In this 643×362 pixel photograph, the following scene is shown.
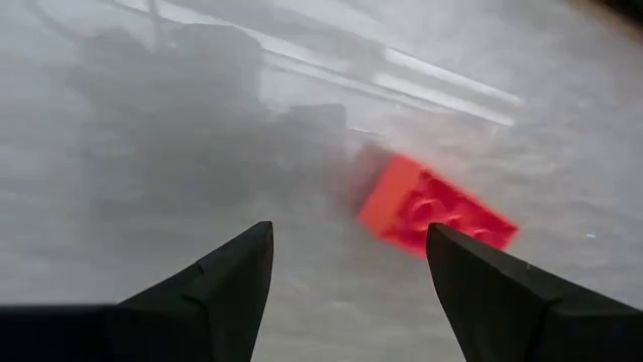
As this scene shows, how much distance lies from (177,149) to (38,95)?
42 mm

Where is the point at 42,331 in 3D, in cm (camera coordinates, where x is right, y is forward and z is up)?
(-2.9, 3.4, -1.6)

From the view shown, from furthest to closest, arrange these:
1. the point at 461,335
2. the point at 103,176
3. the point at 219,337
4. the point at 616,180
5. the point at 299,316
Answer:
the point at 616,180
the point at 299,316
the point at 103,176
the point at 461,335
the point at 219,337

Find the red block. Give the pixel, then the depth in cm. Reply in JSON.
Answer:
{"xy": [436, 205], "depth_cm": 12.8}

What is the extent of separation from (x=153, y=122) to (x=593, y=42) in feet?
0.642

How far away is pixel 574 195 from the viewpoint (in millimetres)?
181

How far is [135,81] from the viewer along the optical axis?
106 millimetres

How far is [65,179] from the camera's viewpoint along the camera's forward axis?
108 millimetres

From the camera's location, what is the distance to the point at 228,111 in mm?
116

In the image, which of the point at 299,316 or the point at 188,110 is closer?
the point at 188,110

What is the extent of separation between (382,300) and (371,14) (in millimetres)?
130

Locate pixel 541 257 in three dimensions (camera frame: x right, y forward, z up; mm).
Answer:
(129, 189, -45)

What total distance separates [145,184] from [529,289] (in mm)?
118

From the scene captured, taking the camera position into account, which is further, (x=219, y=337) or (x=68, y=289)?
(x=68, y=289)

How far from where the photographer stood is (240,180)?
125 mm

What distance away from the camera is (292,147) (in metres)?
0.127

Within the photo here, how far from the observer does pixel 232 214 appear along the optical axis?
129 millimetres

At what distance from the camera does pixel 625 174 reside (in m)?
0.188
